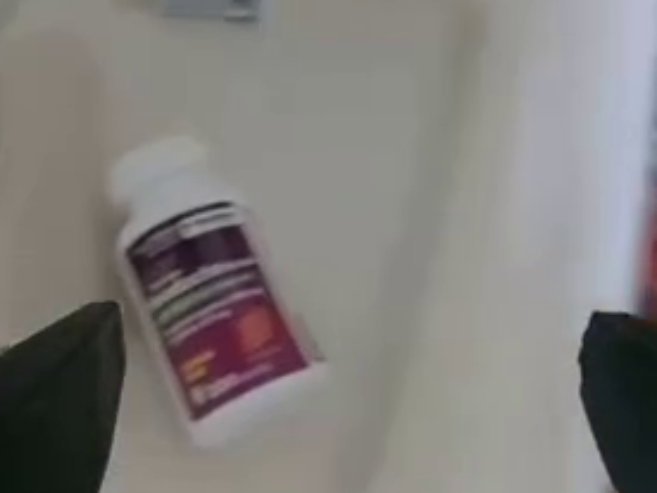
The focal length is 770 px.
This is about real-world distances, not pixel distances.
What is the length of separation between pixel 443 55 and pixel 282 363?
0.233m

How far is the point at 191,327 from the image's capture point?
0.302 metres

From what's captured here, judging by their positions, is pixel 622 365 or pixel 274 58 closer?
pixel 622 365

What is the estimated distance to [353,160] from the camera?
1.367 ft

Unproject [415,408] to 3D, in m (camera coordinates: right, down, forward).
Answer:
(0.041, 0.077, 0.375)

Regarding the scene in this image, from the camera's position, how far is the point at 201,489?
1.147 ft

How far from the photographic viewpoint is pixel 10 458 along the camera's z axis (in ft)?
0.234

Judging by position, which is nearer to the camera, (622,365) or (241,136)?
(622,365)

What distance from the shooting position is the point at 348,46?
0.444 meters

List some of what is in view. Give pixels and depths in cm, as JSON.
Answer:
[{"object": "magenta label", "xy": [210, 291], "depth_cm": 30.5}]

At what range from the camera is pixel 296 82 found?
0.431 metres

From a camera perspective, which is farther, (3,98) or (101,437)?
(3,98)

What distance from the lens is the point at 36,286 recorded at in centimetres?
36.5

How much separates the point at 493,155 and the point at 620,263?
0.785 feet

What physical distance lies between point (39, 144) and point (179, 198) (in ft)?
0.388

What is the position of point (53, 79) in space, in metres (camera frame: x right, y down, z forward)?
(-0.151, -0.091, 0.409)

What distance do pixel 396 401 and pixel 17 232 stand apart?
203 millimetres

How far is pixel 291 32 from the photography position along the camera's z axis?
17.45 inches
